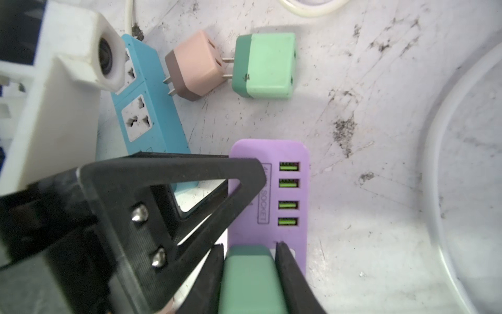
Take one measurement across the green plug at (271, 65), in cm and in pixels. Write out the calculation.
Real size ≈ 4.6 cm
Endpoints: (234, 64), (295, 66)
Size in pixels = √((295 − 234)² + (66 − 64)²) = 61 px
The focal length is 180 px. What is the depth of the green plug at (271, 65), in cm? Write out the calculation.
Distance from the camera = focal length × real size ÷ size in pixels = 180 × 4.6 ÷ 61 = 13.6 cm
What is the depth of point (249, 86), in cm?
13.5
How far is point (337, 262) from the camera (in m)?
0.14
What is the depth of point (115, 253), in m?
0.07
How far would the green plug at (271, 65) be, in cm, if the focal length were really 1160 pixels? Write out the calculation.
Distance from the camera = focal length × real size ÷ size in pixels = 1160 × 4.6 ÷ 61 = 87.5 cm
